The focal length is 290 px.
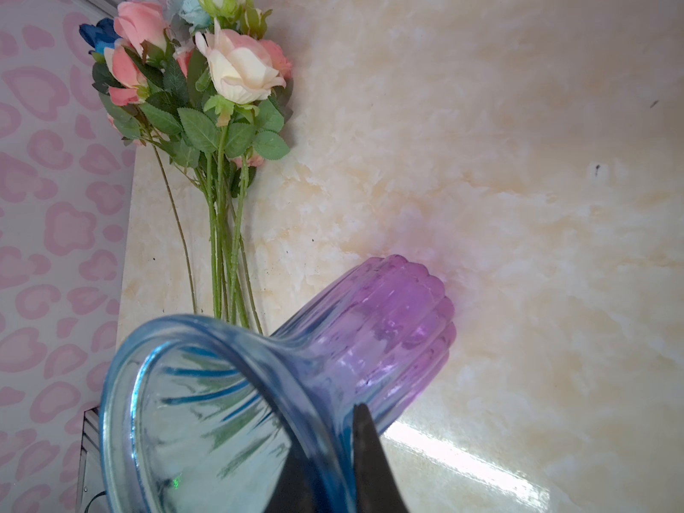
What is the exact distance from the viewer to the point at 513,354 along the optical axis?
235mm

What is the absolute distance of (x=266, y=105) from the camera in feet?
1.005

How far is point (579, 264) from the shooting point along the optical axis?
21.8 centimetres

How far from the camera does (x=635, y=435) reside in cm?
20.2

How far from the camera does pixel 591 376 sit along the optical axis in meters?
0.213

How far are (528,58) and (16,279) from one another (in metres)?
0.754

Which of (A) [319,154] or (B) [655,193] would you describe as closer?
(B) [655,193]

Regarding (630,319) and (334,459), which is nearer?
(334,459)

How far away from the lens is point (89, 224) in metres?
0.535

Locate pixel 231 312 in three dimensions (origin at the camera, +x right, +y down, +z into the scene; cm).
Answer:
(-14.6, 6.9, 37.3)

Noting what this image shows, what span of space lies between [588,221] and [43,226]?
0.746 m

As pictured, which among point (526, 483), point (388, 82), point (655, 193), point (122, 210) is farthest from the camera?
point (122, 210)

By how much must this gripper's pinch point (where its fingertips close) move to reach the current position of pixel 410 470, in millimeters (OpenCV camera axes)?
(68, 137, 177)

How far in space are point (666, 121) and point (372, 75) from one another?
0.745ft

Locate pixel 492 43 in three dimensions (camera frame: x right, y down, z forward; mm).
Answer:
(127, -168, 248)

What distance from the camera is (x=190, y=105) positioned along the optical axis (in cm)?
34.5

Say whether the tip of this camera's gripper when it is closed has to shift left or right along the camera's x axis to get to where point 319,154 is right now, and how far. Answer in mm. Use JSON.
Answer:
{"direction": "left", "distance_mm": 22}

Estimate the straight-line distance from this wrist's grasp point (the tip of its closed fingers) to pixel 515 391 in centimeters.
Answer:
20.6

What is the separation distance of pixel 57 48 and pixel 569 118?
718 mm

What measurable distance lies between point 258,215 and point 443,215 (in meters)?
0.225

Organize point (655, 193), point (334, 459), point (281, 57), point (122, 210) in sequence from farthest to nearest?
1. point (122, 210)
2. point (281, 57)
3. point (655, 193)
4. point (334, 459)

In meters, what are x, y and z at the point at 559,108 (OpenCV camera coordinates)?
(0.166, -0.106, 0.226)

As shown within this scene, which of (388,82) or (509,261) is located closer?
(509,261)

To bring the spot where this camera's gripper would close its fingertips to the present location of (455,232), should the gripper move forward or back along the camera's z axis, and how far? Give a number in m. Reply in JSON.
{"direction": "forward", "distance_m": 0.163}

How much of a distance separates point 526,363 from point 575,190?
0.128 metres

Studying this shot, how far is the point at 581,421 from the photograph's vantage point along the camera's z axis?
0.705ft

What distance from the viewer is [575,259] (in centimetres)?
21.9
